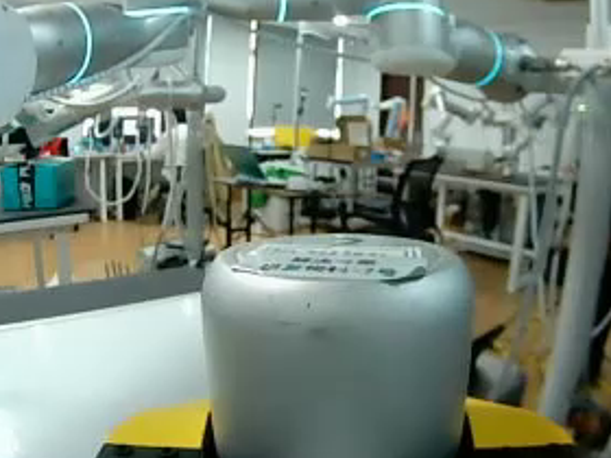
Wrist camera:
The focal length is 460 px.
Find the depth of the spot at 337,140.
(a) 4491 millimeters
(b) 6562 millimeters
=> (a)
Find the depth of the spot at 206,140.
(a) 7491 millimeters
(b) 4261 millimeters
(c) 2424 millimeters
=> (c)
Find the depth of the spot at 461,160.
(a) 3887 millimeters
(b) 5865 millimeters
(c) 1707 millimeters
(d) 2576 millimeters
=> (a)
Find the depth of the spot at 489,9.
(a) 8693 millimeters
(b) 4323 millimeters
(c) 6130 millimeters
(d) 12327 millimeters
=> (b)
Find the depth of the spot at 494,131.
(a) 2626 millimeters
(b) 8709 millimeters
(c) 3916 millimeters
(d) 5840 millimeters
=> (c)
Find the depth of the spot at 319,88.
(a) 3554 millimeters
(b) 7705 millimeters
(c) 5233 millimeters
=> (c)
